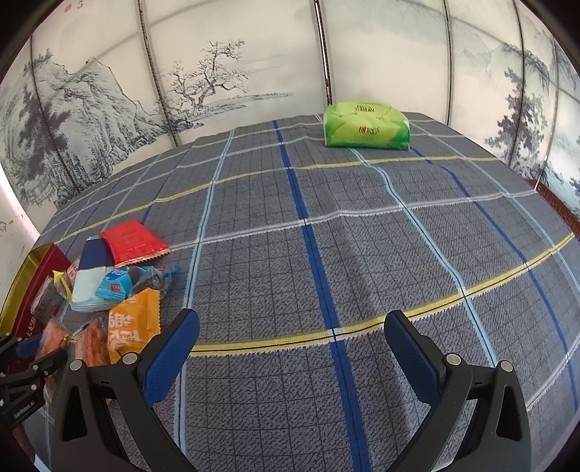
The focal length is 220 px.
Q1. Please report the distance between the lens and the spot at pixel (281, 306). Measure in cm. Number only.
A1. 14.8

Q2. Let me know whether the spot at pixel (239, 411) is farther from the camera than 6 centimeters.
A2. Yes

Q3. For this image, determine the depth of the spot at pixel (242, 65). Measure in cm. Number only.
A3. 46.0

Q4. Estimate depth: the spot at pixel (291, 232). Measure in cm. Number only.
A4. 19.6

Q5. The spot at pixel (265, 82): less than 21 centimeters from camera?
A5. No

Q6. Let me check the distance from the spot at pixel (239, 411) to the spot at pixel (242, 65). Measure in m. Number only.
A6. 0.702

